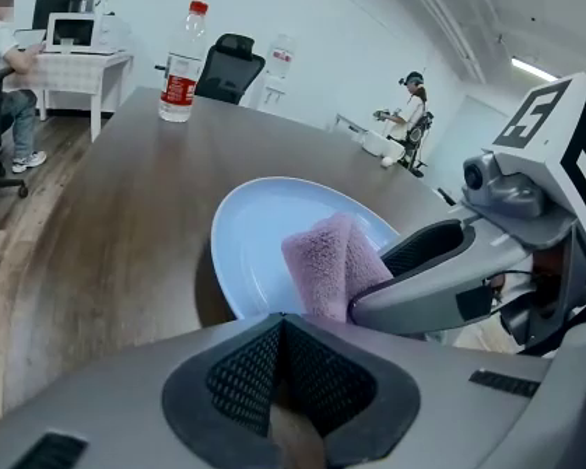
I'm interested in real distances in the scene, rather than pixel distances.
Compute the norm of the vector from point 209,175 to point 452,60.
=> A string stretched from point 209,175 to point 452,60 would measure 5526mm.
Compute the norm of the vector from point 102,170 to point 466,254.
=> A string stretched from point 102,170 to point 466,254 would measure 332mm.
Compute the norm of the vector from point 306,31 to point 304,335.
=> A string stretched from point 306,31 to point 304,335 would measure 3108mm.
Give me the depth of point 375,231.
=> Relative to the camera, point 375,231 sits at a depth of 286mm.
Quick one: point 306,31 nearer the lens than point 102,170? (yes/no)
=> No
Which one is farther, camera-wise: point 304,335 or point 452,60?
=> Between point 304,335 and point 452,60, the more distant from the lens is point 452,60.
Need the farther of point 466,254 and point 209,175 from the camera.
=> Seen from the camera, of point 466,254 and point 209,175 the further one is point 209,175.
